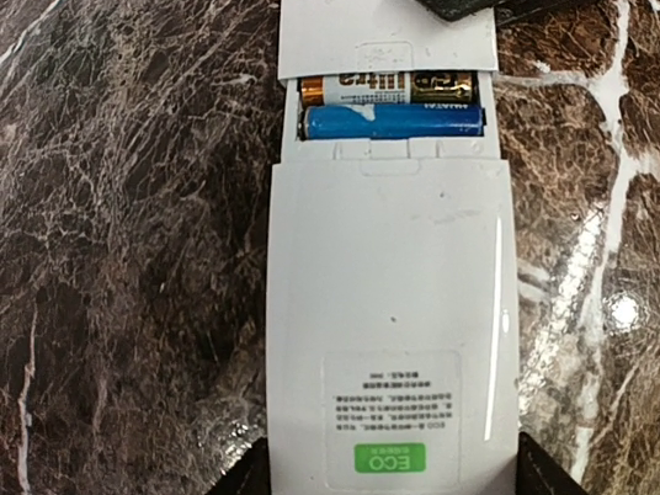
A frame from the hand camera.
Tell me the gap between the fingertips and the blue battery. Approx. 8.1 cm.
